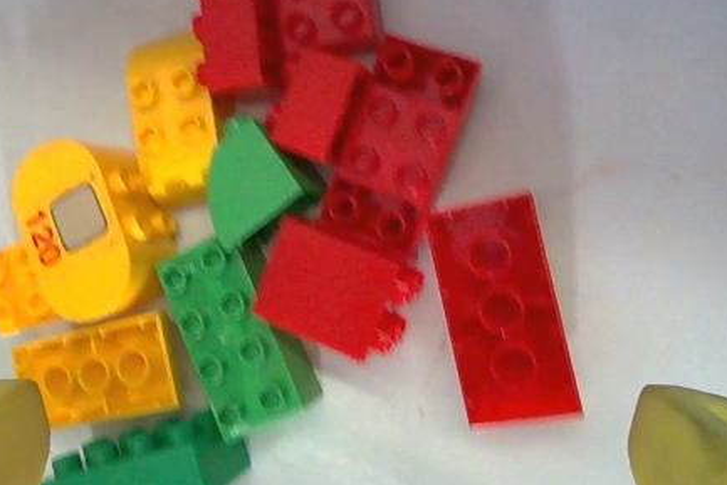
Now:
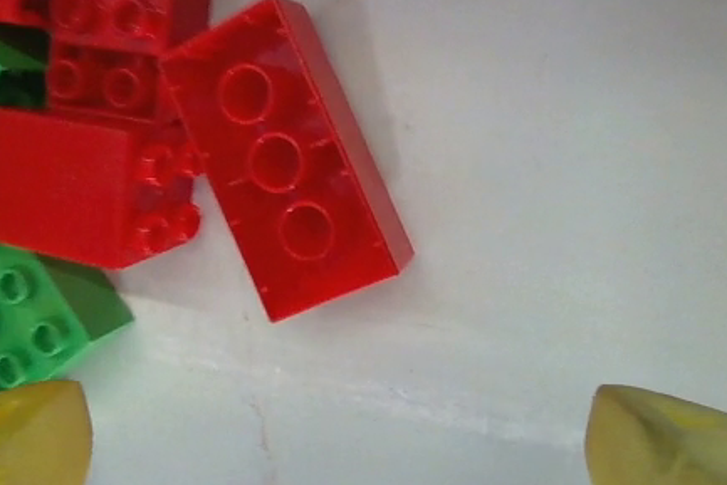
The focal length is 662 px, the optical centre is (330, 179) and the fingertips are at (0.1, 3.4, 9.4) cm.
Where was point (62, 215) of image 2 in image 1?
[328, 312]
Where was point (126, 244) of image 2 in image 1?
[373, 346]
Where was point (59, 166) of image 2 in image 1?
[336, 275]
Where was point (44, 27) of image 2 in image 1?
[332, 165]
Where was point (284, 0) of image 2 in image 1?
[533, 197]
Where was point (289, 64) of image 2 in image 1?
[529, 243]
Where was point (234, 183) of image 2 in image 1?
[464, 317]
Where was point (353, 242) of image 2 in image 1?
[550, 385]
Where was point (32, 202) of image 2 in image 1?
[305, 296]
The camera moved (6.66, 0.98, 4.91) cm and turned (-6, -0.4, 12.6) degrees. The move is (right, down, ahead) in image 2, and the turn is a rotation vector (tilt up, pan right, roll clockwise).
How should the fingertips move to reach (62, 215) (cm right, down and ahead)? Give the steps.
In image 1: (328, 312)
Lens distortion: small
With the camera's turn undone = (328, 312) rotated by (6, 0.4, -12.6) degrees = (354, 238)
Disparity in x = 354 − 62 = 292 px
Pixels from centre = 354 − 330 = 24 px
Depth = (focal length × move right − pixels from centre × move ahead) / disparity = (662 × 6.66 − 24 × 4.91) / 292 = (4408.92 − 117.84) / 292 = 4291.08 / 292 = 14.7 cm
Right of the camera = (x − centre x) × depth / focal length = (62 − 330) × 14.7 / 662 = -6.0 cm
Down from the camera = (y − centre y) × depth / focal length = (215 − 179) × 14.7 / 662 = 0.8 cm
From the fingertips = (right, down, depth) − fingertips = (-6.0, 0.8, 14.7) − (0.1, 3.4, 9.4) = (-6.1, -2.6, 5.3) cm
Between the fingers? no
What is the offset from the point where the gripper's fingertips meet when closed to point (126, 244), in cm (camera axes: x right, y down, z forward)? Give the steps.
In image 1: (373, 346)
Lens distortion: small
With the camera's turn undone = (373, 346) rotated by (6, 0.4, -12.6) degrees = (404, 261)
Disparity in x = 404 − 126 = 278 px
Pixels from centre = 404 − 330 = 74 px
Depth = (focal length × move right − pixels from centre × move ahead) / disparity = (662 × 6.66 − 74 × 4.91) / 278 = (4408.92 − 363.34) / 278 = 4045.58 / 278 = 14.6 cm
Right of the camera = (x − centre x) × depth / focal length = (126 − 330) × 14.6 / 662 = -4.5 cm
Down from the camera = (y − centre y) × depth / focal length = (244 − 179) × 14.6 / 662 = 1.4 cm
From the fingertips = (right, down, depth) − fingertips = (-4.5, 1.4, 14.6) − (0.1, 3.4, 9.4) = (-4.6, -2.0, 5.2) cm
Between the fingers? no
